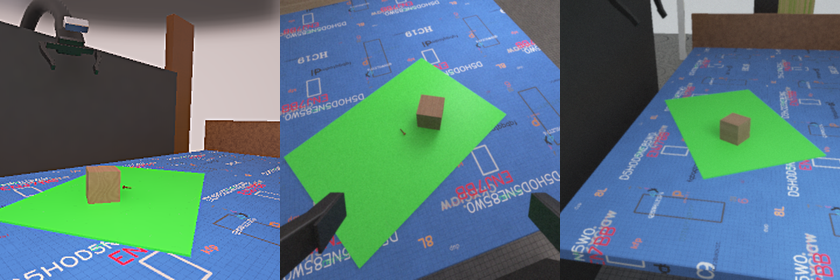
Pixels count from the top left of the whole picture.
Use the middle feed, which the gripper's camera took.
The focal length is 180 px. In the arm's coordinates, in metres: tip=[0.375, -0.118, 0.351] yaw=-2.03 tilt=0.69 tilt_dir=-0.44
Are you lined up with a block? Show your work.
Block: pixel (430, 112)
Where the gripper would land if lowered vertically: (430, 222)
Error right in the picture ≈ 0.002 m
Error up in the picture ≈ 0.216 m
Picture right, in the arm's axes = (cos(yaw), sin(yaw)) = (cos(-2.03), sin(-2.03)) = (-0.443, -0.896)
Picture up, in the arm's axes = (-sin(yaw), cos(yaw)) = (0.896, -0.443)
Move = error right · picture right + error up · picture up = 0.002 · (-0.443, -0.896) + 0.216 · (0.896, -0.443) = (0.193, -0.097) m
Goal = tip + move = (0.375, -0.118) + (0.193, -0.097) = (0.568, -0.215) m
Length of the move = √(0.193² + (-0.097)²) = 0.216 m
Lined up (within 0.02 m)? 0.216 ≥ 0.02, so no
